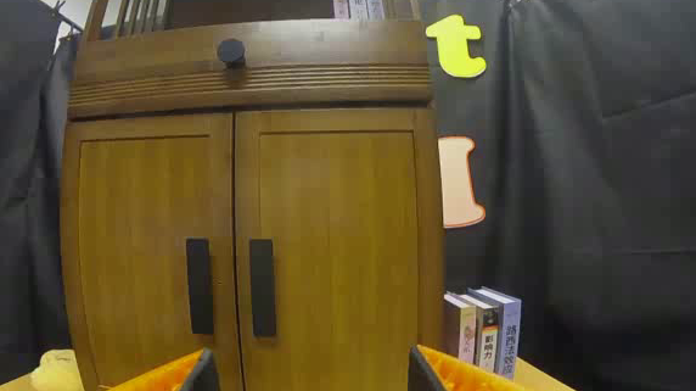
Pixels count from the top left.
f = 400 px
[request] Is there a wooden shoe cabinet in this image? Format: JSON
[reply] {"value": true}
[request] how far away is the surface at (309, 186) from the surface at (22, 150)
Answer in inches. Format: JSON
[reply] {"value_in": 43.0}
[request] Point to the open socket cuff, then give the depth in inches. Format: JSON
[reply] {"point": null, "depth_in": null}
